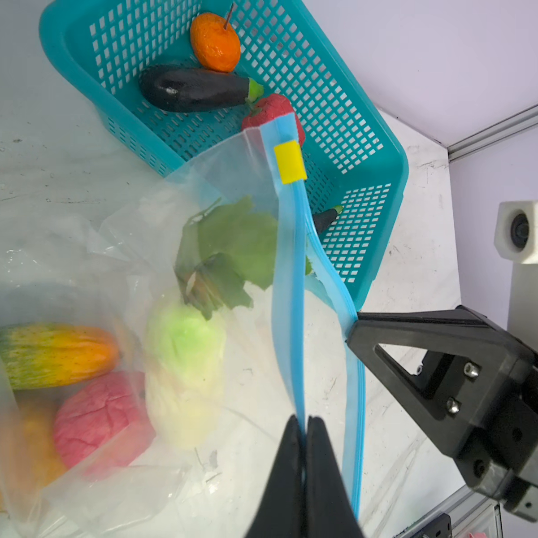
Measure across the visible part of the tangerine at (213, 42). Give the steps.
Actual size ≈ 5.3 cm
Opposite edges: (193, 50), (237, 35)
Size in the image = √((237 - 193)² + (50 - 35)²) = 46 px
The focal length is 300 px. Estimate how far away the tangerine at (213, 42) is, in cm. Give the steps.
Distance from the camera = focal length × actual size / size in the image = 300 × 5.3 / 46 = 34.6 cm
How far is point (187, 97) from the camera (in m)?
0.329
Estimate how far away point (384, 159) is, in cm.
44.8
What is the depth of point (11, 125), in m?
0.264
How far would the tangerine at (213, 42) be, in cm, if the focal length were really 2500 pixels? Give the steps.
Distance from the camera = focal length × actual size / size in the image = 2500 × 5.3 / 46 = 288.0 cm
